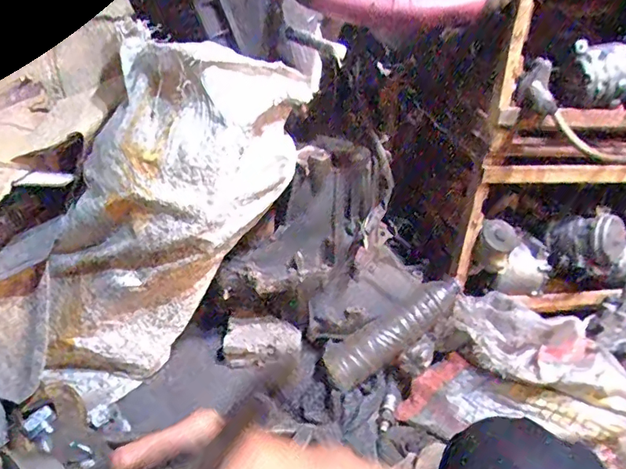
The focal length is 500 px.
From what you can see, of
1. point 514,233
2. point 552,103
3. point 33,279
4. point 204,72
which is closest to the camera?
point 204,72

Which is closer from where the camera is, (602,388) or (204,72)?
(204,72)

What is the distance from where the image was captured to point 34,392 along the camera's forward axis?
0.853 metres

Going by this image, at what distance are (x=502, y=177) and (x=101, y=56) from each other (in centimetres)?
86.0

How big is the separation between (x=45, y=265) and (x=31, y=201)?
0.392 feet

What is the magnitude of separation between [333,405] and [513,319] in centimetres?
36.8

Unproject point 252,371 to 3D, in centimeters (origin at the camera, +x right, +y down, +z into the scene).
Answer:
(-13.0, 29.2, 105.7)

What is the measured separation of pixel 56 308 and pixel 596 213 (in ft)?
3.476

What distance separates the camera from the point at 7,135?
3.245 feet

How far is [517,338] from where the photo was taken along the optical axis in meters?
0.900

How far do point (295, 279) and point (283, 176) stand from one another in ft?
0.709

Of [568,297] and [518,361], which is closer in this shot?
[518,361]

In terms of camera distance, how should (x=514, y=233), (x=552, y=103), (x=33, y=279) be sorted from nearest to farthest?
1. (x=552, y=103)
2. (x=33, y=279)
3. (x=514, y=233)

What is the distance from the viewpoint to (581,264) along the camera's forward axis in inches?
41.61

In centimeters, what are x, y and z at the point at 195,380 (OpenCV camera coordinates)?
(-24.9, 30.9, 105.3)

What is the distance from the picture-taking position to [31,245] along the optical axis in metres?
0.869

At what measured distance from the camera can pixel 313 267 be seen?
3.252 feet

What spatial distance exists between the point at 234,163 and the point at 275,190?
0.566 ft

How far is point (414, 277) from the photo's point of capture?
1123 mm

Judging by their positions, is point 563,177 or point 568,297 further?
point 568,297

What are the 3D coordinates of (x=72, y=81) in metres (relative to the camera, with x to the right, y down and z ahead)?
(-0.517, -0.329, 1.069)

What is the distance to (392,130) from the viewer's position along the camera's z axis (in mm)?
949

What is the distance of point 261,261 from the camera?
986 millimetres
